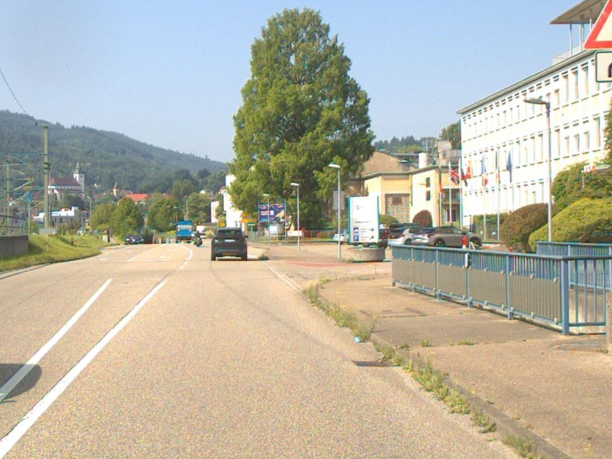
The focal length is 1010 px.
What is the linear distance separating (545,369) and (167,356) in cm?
463

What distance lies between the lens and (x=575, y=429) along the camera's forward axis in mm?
7789

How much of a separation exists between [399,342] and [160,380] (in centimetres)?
376

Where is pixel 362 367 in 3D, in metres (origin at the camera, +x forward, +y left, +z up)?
(12.27, -0.68, -1.58)

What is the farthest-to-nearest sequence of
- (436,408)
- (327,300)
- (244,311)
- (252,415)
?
(327,300)
(244,311)
(436,408)
(252,415)

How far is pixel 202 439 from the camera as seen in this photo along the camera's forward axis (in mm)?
7706

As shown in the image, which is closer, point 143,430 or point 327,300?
point 143,430

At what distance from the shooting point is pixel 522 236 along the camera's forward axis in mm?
31656

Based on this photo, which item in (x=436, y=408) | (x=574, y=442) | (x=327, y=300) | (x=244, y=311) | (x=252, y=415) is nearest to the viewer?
(x=574, y=442)

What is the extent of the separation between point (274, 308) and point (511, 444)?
13.6m

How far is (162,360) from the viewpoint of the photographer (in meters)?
12.4

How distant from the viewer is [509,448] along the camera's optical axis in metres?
7.65

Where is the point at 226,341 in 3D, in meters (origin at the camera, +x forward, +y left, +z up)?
(14.73, 1.17, -1.55)

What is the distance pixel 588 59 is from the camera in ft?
36.1

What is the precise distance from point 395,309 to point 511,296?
3.43 metres

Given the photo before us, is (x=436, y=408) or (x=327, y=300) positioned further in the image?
(x=327, y=300)

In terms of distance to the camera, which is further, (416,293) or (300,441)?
(416,293)

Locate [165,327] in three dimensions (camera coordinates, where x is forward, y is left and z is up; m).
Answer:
(16.78, 2.34, -1.56)

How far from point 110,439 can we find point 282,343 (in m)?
7.02

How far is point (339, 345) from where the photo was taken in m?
14.6

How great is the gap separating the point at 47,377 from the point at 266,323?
745 cm

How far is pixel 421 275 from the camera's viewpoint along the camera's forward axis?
22053 mm

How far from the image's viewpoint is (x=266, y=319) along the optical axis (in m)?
18.5
